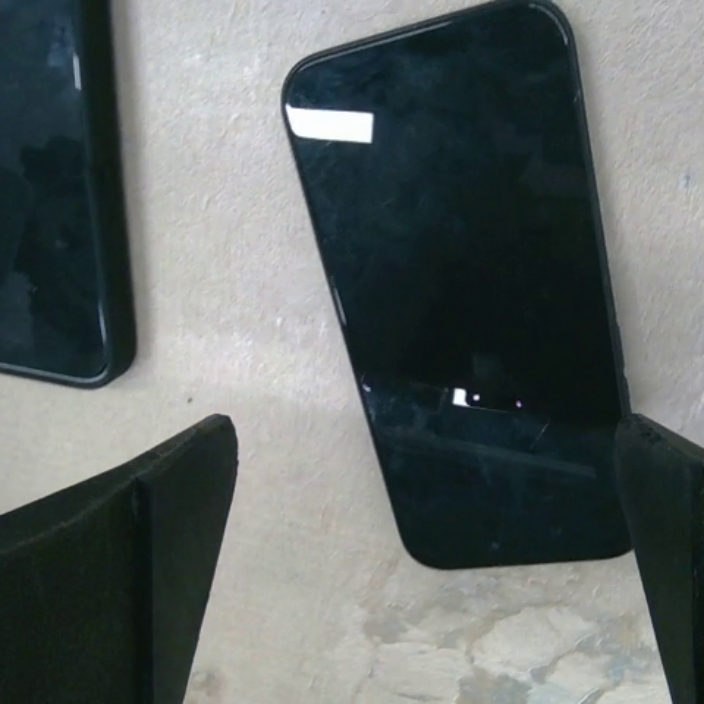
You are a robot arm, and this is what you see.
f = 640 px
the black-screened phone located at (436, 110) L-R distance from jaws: right by 0.1 inches
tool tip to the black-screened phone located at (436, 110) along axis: 2.2 inches
